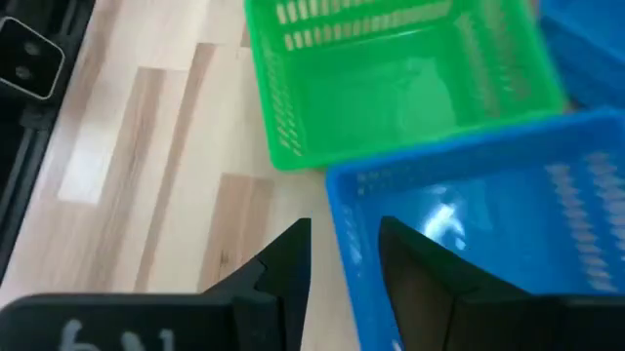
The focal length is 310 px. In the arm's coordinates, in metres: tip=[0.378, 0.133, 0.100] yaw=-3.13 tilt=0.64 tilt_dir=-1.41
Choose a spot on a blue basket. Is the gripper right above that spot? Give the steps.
Blue basket: at (511, 193)
Going straight down, the gripper lands at: (346, 241)
Offset right in the image ~ 0.113 m
Offset up in the image ~ 0.036 m
Image right, in the arm's axes = (cos(yaw), sin(yaw)) = (cos(-3.13), sin(-3.13)) = (-1.000, -0.012)
Image up, in the arm's axes = (-sin(yaw), cos(yaw)) = (0.012, -1.000)
Move = offset right * image right + offset up * image up = 0.113 * (-1.000, -0.012) + 0.036 * (0.012, -1.000) = (-0.113, -0.037) m
Goal = tip + move = (0.378, 0.133) + (-0.113, -0.037) = (0.265, 0.096) m
Length of the move = sqrt((-0.113)**2 + (-0.037)**2) = 0.119 m
Lined up (within 0.02 m)? 0.119 >= 0.02, so no
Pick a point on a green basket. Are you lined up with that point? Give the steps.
Green basket: at (392, 74)
Going straight down, the gripper lands at: (346, 241)
Offset right in the image ~ 0.036 m
Offset up in the image ~ 0.129 m
Image right, in the arm's axes = (cos(yaw), sin(yaw)) = (cos(-3.13), sin(-3.13)) = (-1.000, -0.012)
Image up, in the arm's axes = (-sin(yaw), cos(yaw)) = (0.012, -1.000)
Move = offset right * image right + offset up * image up = 0.036 * (-1.000, -0.012) + 0.129 * (0.012, -1.000) = (-0.034, -0.129) m
Goal = tip + move = (0.378, 0.133) + (-0.034, -0.129) = (0.344, 0.004) m
Length of the move = sqrt((-0.034)**2 + (-0.129)**2) = 0.133 m
Lined up (within 0.02 m)? 0.133 >= 0.02, so no
